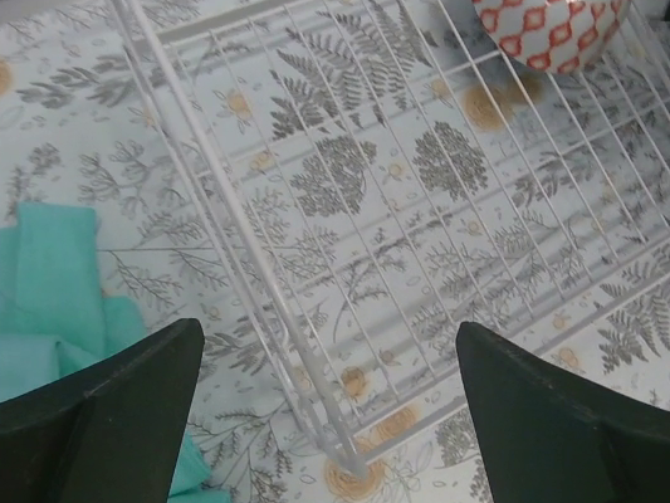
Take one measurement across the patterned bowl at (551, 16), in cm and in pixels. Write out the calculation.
Physical size ≈ 9.4 cm
Opposite edges: (482, 19), (624, 19)
Size in the image = 624 - 482 = 142 px
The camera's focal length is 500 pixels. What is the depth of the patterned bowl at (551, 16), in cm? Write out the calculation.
Depth = focal length · physical size / size in the image = 500 · 9.4 / 142 = 33.1 cm
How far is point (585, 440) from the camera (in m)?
0.076
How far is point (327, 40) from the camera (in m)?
0.371
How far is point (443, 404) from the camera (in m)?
0.340
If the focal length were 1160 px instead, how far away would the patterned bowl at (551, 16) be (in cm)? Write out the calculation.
Depth = focal length · physical size / size in the image = 1160 · 9.4 / 142 = 76.8 cm
